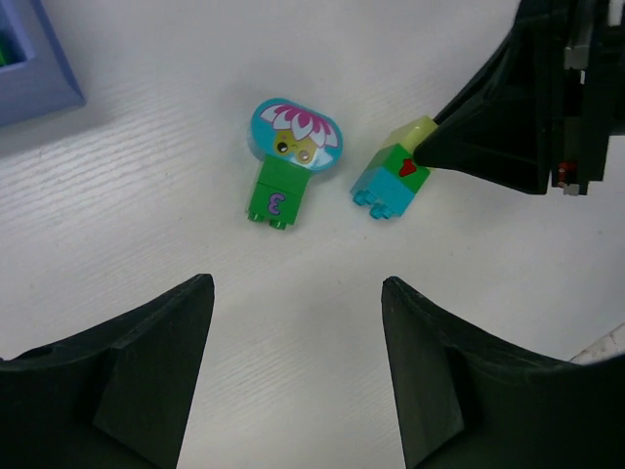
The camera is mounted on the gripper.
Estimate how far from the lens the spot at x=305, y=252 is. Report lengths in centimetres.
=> about 28.5 cm
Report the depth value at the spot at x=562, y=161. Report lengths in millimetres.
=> about 185 mm
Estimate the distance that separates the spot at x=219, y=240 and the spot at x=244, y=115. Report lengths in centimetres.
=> about 9.0 cm
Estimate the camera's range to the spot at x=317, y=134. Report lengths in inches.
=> about 9.9 in
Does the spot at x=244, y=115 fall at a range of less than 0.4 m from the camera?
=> yes
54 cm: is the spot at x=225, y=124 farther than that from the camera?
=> no
